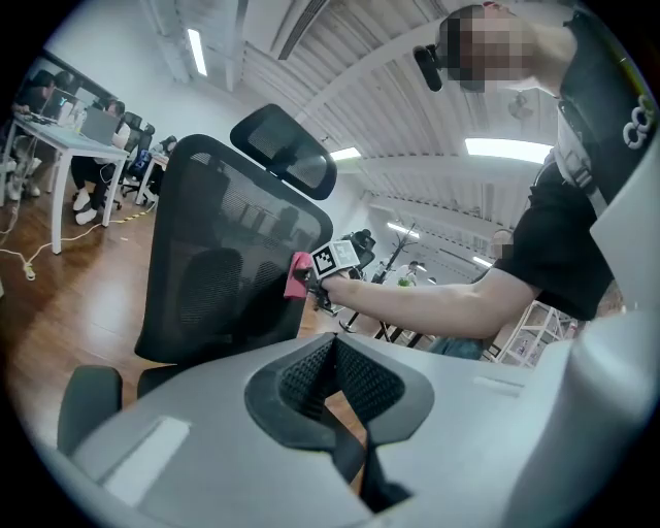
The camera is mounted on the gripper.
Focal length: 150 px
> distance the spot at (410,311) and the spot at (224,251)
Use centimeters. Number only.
39.4
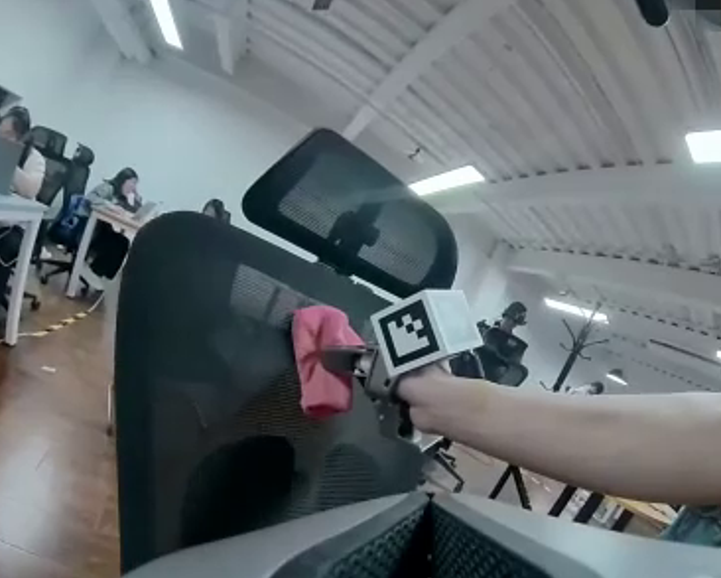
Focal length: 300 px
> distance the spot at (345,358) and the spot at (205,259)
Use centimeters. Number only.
18.8
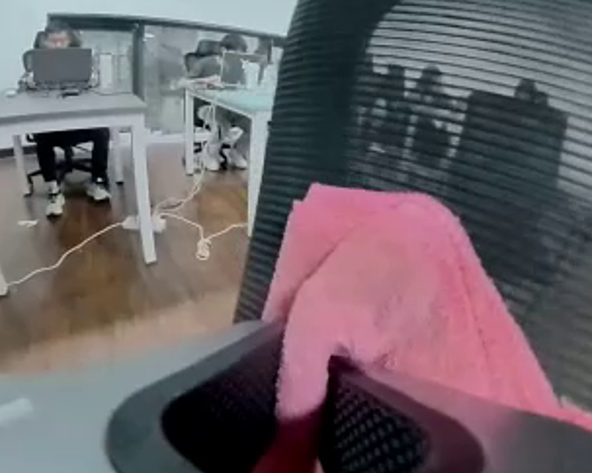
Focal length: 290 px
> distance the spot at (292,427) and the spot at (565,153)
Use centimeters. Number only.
14.0
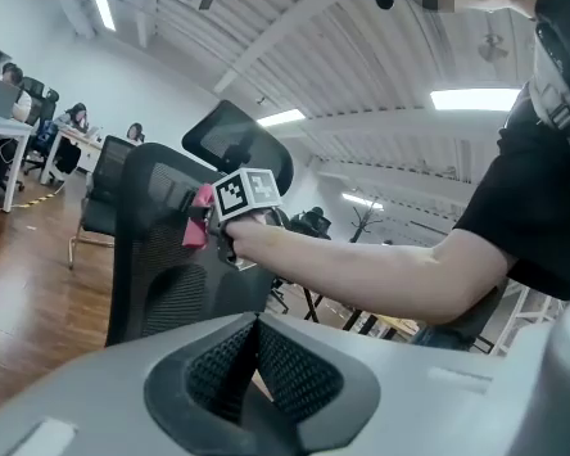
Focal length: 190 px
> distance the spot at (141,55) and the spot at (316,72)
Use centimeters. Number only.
304.1
